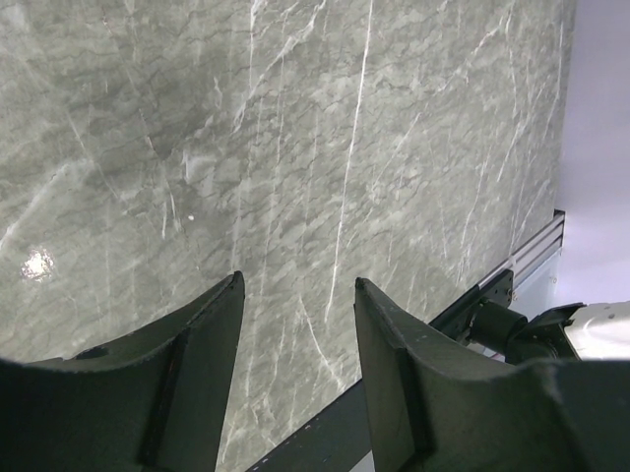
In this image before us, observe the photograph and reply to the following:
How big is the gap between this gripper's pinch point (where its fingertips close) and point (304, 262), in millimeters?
190

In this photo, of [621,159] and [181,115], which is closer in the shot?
[181,115]

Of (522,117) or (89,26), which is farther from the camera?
(522,117)

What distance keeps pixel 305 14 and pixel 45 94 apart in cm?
17.8

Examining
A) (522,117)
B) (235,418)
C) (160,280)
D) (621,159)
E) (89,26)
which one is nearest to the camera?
(89,26)

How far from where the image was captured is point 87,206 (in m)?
0.224

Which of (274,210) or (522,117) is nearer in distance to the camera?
(274,210)

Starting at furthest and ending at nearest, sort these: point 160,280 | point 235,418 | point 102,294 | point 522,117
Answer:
point 522,117
point 235,418
point 160,280
point 102,294

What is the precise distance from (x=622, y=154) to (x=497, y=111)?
26.4cm

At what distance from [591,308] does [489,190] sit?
0.591ft

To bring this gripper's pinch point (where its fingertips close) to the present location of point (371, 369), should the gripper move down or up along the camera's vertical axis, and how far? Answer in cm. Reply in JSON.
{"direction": "down", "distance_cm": 2.0}

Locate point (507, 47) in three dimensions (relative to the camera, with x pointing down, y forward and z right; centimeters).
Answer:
(-22.2, 44.2, 22.5)

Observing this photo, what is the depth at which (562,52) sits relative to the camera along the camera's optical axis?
20.77 inches

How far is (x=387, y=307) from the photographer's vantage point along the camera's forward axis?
4.35 inches

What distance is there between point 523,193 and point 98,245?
0.557 m

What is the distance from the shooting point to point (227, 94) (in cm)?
25.8

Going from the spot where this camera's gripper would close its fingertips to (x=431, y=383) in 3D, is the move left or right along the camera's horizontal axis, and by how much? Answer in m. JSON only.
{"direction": "right", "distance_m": 0.023}

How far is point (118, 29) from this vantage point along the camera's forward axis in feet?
0.691

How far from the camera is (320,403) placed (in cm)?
40.5

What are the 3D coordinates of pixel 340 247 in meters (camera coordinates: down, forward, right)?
(0.008, 0.361, 0.025)

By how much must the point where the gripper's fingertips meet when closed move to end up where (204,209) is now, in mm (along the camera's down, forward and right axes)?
(-38, 120, -70)

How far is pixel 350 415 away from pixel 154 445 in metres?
0.410

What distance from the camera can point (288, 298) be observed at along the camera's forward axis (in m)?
0.339

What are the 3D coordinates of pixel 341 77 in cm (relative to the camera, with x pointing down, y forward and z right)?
(-13.1, 31.1, 2.2)

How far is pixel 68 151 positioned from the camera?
21.1cm

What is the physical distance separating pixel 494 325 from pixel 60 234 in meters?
0.502

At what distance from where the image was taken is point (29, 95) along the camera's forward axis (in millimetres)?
195
